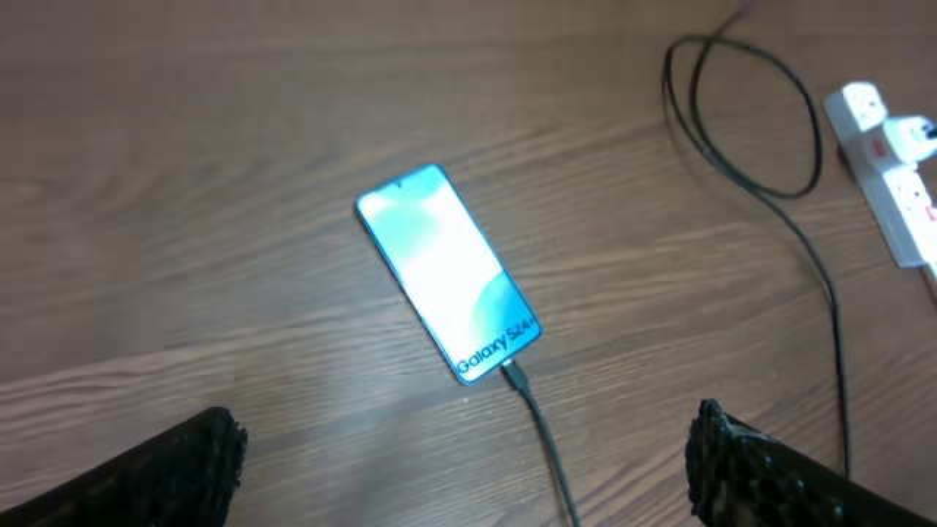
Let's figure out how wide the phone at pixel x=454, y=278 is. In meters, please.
~0.074 meters
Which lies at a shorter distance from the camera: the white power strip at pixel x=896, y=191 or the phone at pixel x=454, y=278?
the phone
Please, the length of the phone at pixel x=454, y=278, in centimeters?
~15.8 centimeters
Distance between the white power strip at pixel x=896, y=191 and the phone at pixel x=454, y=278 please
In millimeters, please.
~490 millimeters
